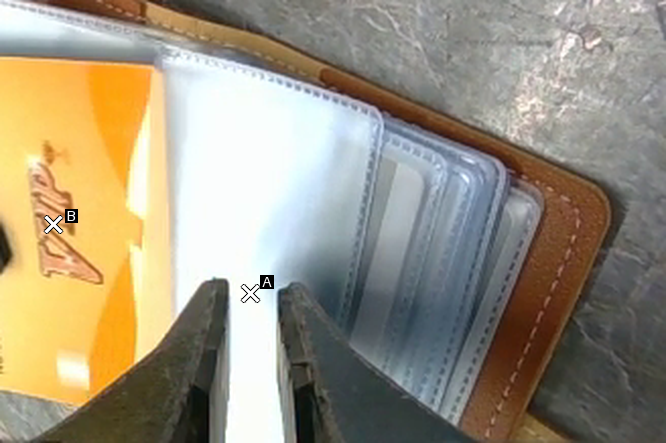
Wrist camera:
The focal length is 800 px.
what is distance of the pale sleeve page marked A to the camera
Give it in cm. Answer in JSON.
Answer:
{"answer_cm": 16.1}
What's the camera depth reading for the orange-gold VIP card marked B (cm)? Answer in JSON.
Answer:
{"answer_cm": 17.8}
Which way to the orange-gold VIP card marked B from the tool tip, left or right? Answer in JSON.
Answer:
{"answer": "left"}
